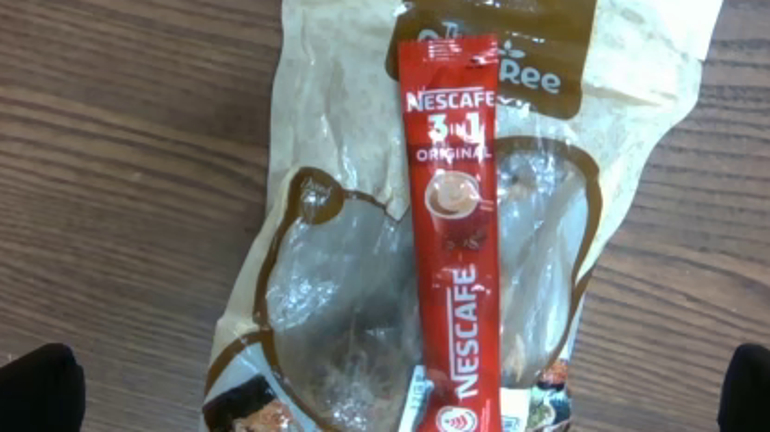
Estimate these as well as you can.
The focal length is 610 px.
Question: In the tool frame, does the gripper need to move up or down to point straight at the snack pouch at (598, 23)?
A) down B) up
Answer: B

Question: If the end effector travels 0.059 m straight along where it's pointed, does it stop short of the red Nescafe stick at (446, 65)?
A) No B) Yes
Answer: B

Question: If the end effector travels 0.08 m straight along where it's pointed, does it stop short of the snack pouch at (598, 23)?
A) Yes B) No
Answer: A

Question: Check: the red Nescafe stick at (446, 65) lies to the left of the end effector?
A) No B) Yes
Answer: A

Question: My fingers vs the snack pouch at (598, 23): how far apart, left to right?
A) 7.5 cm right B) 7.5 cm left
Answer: A

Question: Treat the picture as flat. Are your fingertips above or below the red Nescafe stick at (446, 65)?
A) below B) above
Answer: A

